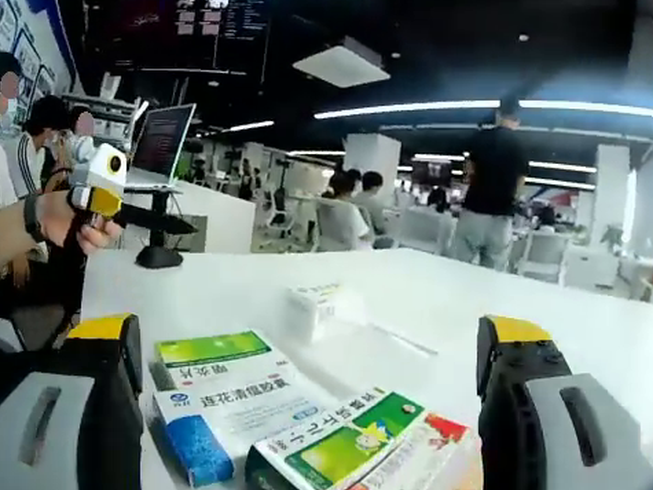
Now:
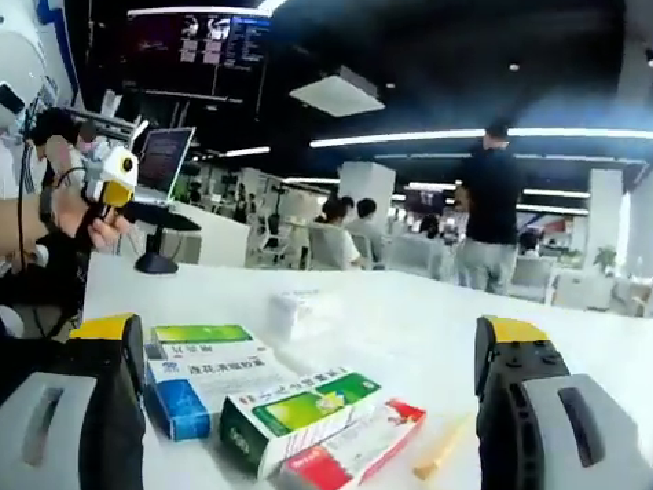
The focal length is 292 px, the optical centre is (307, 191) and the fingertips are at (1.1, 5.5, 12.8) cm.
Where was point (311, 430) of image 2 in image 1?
[352, 474]
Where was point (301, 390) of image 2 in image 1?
[337, 425]
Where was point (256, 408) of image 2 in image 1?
[289, 456]
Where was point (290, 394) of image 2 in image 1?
[325, 432]
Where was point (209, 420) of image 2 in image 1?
[232, 465]
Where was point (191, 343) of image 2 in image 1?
[201, 363]
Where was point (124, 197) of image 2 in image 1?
[111, 205]
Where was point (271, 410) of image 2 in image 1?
[307, 458]
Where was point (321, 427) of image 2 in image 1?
[362, 467]
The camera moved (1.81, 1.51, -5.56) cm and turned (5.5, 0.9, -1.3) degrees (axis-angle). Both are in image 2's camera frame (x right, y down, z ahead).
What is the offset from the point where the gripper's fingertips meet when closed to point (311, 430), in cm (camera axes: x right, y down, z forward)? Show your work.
Same point in image 1: (352, 474)
Lens distortion: too large to triangulate
Depth by eye: about 14.1 cm
Right of the camera: about 0.2 cm
Down from the camera: about 15.4 cm
From the fingertips = (right, down, depth) - fingertips = (0.2, 15.4, 14.1) - (1.1, 5.5, 12.8) = (-0.9, 9.9, 1.3) cm
Is that point where the fingertips would close? no
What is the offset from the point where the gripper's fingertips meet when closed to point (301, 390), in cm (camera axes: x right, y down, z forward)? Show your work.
Same point in image 1: (337, 425)
Lens distortion: too large to triangulate
Depth by eye: about 18.4 cm
Right of the camera: about -0.4 cm
Down from the camera: about 15.1 cm
From the fingertips = (right, down, depth) - fingertips = (-0.4, 15.1, 18.4) - (1.1, 5.5, 12.8) = (-1.5, 9.6, 5.6) cm
Is that point where the fingertips would close? no
